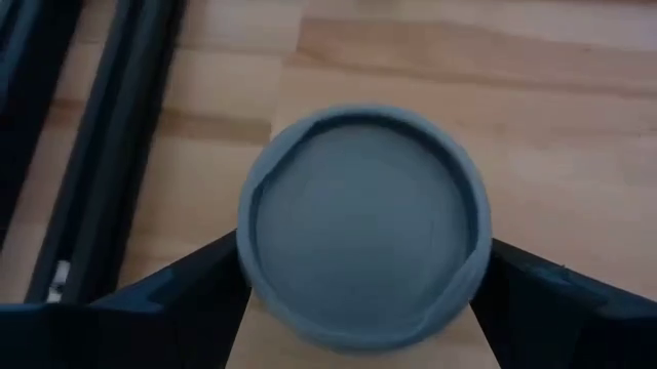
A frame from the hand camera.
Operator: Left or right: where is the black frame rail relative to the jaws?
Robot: Left.
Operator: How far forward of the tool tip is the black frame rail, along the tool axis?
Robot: 1.6 inches.
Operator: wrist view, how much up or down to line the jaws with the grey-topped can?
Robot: Up: 0.7 inches.
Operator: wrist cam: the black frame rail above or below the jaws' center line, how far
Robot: Up: 0.8 inches.
